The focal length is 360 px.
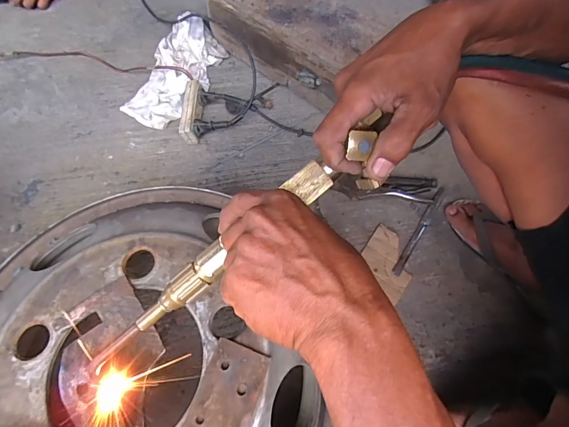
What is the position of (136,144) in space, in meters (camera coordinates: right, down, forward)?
(-0.305, -0.145, 0.734)

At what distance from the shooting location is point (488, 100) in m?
0.358

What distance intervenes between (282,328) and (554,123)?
1.157 feet

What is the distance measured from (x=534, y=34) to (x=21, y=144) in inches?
34.41

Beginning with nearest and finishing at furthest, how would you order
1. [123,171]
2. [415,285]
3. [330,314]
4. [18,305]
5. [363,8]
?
[330,314], [18,305], [415,285], [123,171], [363,8]

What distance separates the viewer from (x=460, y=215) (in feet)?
2.143

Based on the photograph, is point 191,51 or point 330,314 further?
point 191,51

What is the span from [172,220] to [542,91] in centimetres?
43.3

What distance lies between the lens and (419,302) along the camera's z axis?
2.032 feet

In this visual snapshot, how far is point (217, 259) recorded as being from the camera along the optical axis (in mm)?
297

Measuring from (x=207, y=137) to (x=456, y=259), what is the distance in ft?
1.769

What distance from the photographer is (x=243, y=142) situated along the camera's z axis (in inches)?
29.12

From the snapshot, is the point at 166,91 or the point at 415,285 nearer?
the point at 415,285

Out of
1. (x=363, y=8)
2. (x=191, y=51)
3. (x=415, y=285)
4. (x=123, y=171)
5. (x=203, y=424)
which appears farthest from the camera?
(x=363, y=8)

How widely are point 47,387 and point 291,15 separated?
68.3 cm

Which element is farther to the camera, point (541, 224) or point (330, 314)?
point (541, 224)

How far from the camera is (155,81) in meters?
0.798

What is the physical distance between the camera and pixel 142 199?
1.628 ft

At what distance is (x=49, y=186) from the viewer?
0.693 m

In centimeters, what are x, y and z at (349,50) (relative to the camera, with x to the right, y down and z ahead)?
(12.1, -30.4, 63.3)

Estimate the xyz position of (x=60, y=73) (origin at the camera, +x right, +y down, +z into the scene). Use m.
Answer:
(-0.511, -0.322, 0.804)

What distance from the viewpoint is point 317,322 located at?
19.9cm

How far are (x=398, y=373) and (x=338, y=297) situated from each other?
0.046 m
